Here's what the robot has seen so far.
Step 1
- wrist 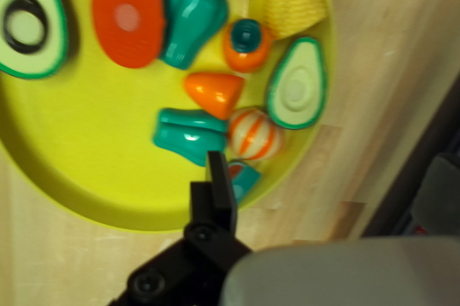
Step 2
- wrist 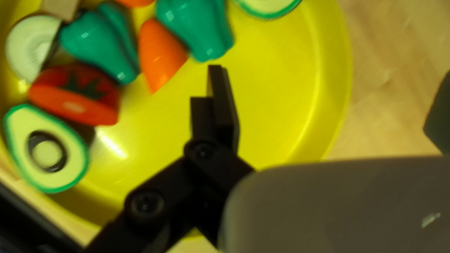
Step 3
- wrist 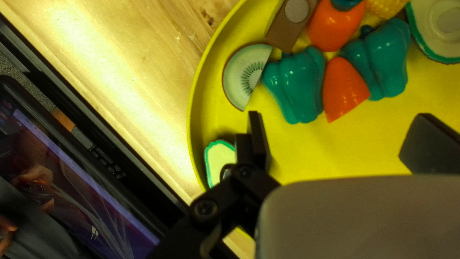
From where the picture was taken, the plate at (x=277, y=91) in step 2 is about 277 mm away.
